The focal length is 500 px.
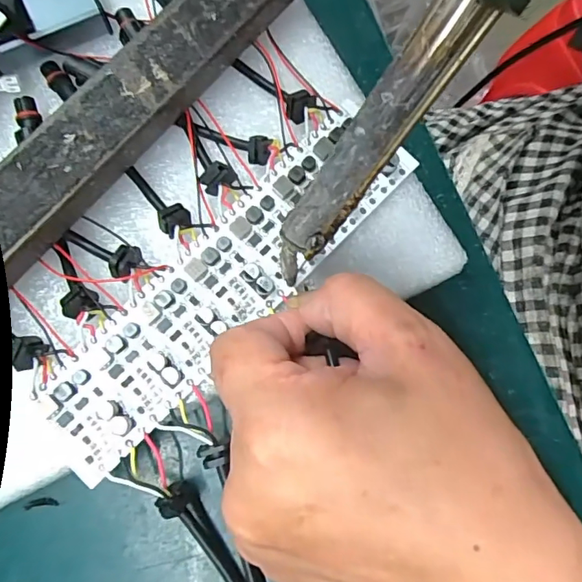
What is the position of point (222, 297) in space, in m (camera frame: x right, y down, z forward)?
(-0.026, 0.002, 0.191)

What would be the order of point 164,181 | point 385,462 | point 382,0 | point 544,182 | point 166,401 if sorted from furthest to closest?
point 382,0 → point 544,182 → point 164,181 → point 166,401 → point 385,462

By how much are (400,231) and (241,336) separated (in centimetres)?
8.6

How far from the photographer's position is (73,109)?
0.613 ft

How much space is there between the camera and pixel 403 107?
13.6cm

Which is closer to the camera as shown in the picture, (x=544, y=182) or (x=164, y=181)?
(x=164, y=181)

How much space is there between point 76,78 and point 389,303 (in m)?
0.160

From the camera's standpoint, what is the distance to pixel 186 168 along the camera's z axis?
208 mm

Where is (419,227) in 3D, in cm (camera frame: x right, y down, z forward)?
(5.2, -2.5, 20.2)

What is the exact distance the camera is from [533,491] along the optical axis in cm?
12.9

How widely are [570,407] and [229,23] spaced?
21.6 centimetres

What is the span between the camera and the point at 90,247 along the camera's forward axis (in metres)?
0.192

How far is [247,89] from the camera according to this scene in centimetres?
21.8

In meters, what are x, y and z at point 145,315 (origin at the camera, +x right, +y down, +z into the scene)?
(-0.054, 0.009, 0.187)

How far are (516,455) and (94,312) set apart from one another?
14.7cm

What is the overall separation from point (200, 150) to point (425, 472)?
14.5 cm

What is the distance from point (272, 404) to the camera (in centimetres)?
12.6

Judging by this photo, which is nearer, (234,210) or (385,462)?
(385,462)

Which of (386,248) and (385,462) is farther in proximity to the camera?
(386,248)

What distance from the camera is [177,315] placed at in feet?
0.618

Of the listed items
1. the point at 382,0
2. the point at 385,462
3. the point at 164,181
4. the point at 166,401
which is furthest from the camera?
the point at 382,0

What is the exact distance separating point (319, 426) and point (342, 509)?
0.067 ft

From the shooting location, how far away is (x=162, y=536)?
188 mm
